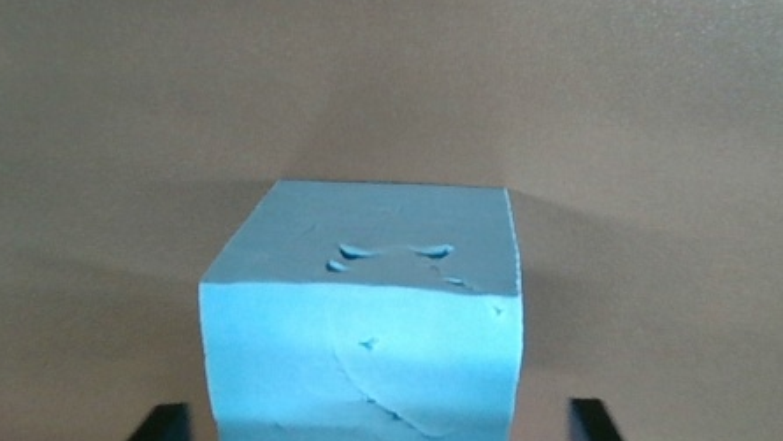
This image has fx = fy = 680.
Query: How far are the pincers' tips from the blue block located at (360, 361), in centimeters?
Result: Looks like 4.6 cm.
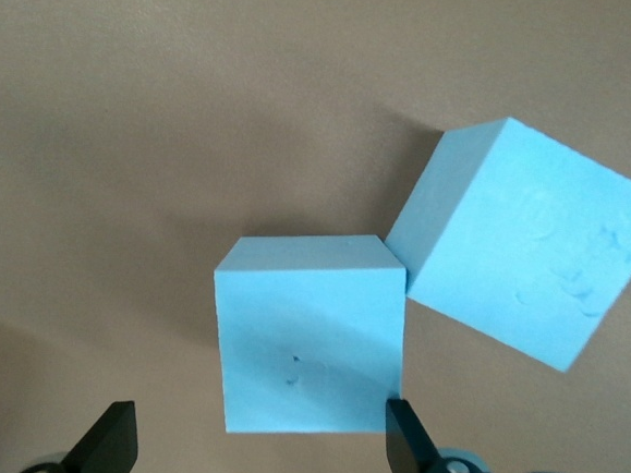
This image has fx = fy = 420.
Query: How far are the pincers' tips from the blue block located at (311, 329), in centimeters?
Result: Looks like 4.6 cm.
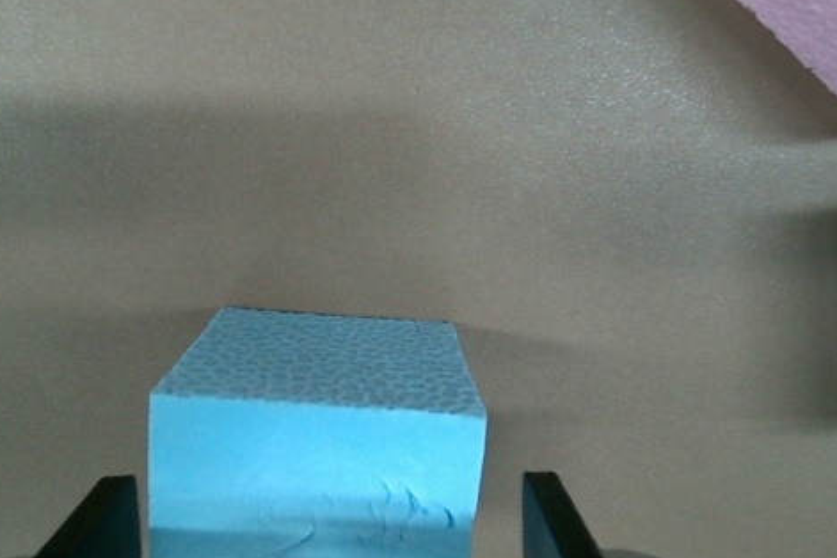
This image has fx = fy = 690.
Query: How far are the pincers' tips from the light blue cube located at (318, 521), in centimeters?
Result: Looks like 4.3 cm.
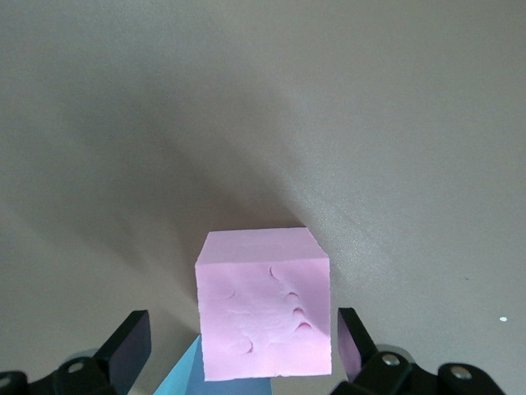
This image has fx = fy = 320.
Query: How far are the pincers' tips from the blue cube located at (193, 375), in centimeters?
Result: Looks like 5.1 cm.
